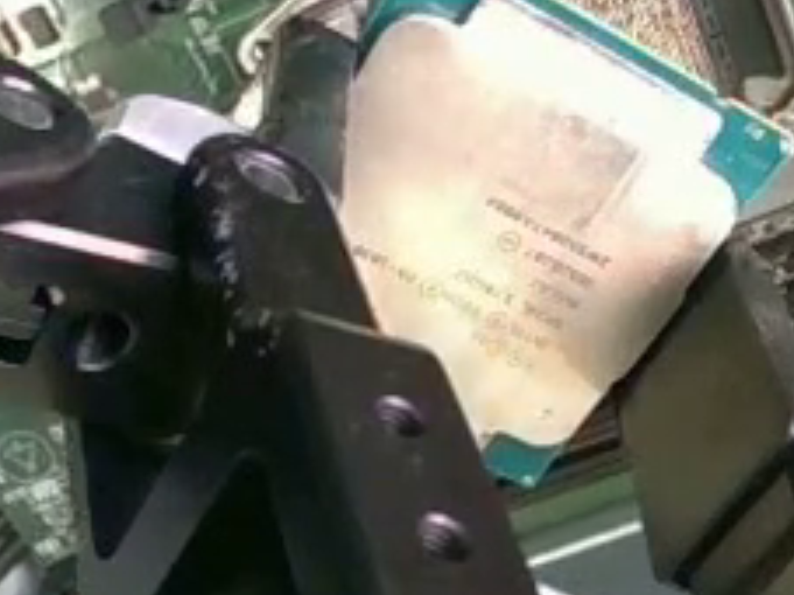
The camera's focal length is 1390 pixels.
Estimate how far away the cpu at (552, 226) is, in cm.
15.1
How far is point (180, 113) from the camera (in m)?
0.128
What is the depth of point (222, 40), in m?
0.253
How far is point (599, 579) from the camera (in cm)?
28.6
